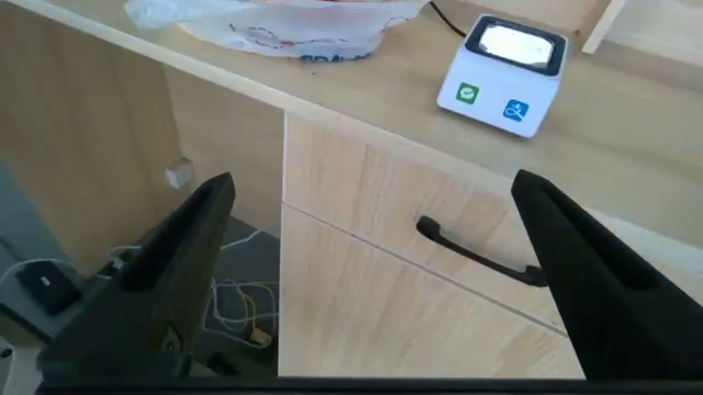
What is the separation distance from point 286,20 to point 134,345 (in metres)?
0.371

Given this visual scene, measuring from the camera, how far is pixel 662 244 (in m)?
0.281

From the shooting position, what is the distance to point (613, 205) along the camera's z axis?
0.297 meters

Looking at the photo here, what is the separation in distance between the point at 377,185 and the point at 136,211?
122.2cm

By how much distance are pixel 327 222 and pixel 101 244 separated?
114.2 centimetres

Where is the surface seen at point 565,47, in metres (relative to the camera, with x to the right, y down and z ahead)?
(0.205, -0.144, 0.344)

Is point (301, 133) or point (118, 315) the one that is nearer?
point (118, 315)

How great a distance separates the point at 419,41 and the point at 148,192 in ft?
3.844

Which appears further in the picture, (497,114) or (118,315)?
(497,114)

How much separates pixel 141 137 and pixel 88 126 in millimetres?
172

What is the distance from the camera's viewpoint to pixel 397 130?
1.098ft

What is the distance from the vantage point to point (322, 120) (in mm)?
343

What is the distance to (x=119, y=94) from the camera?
1.032 meters

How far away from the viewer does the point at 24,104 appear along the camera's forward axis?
85.4 cm

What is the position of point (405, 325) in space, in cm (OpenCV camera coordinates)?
(7.8, 17.8, 50.8)

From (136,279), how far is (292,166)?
32.4 centimetres

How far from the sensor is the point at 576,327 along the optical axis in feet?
0.296

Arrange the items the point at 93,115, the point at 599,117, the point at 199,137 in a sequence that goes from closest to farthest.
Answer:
the point at 599,117 < the point at 93,115 < the point at 199,137

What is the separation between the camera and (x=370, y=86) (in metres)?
0.379

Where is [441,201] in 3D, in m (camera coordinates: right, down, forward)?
(0.086, 0.003, 0.344)

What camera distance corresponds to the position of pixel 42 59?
0.837 m

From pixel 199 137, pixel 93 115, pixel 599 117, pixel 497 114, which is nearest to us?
pixel 497 114

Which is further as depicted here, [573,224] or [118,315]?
[573,224]
